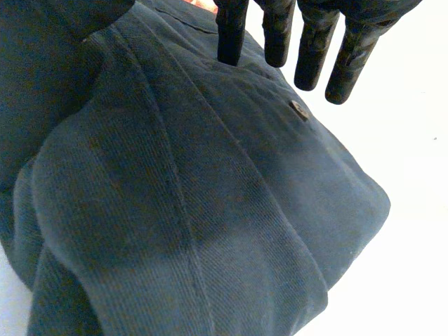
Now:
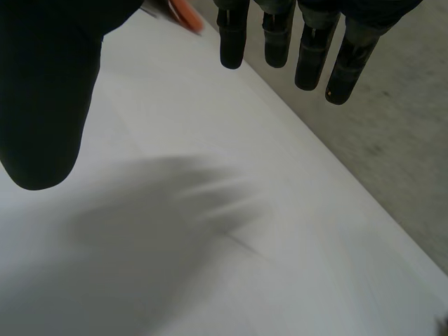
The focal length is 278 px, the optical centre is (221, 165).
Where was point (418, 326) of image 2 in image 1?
out of view
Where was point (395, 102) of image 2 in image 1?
out of view
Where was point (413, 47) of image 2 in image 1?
out of view
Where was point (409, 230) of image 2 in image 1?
out of view
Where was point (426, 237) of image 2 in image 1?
out of view
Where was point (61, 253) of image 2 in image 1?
out of view
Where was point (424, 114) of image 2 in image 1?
out of view
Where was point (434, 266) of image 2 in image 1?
out of view
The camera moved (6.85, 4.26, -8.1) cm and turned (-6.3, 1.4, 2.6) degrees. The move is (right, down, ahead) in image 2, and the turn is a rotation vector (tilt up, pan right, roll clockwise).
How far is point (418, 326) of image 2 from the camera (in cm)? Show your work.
Match in image 1: out of view, so can't triangulate
Estimated depth ≈ 30.6 cm
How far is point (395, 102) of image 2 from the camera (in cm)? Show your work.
Match in image 1: out of view, so can't triangulate
Estimated depth ≈ 57.7 cm
